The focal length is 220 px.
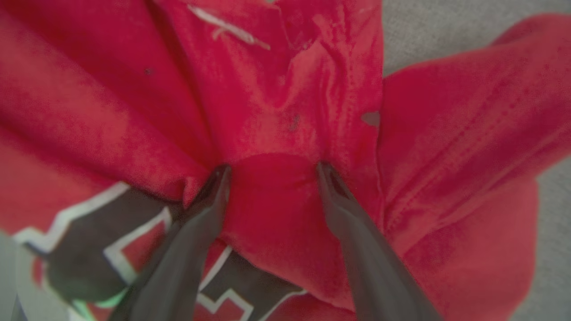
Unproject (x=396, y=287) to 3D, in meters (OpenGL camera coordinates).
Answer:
(0.028, -0.034, -0.053)

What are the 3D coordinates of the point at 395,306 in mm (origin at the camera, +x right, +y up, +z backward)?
(26, -36, -50)

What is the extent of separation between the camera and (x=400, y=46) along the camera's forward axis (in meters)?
0.095

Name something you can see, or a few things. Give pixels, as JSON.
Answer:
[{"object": "garment", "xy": [267, 89]}]

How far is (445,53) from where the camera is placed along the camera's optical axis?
94mm

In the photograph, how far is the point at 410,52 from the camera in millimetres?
95

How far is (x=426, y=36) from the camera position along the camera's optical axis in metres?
0.094

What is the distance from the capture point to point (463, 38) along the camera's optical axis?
93 mm

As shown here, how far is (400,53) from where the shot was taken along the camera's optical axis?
95 mm

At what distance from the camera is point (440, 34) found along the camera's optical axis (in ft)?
0.306

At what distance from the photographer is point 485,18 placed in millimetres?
92
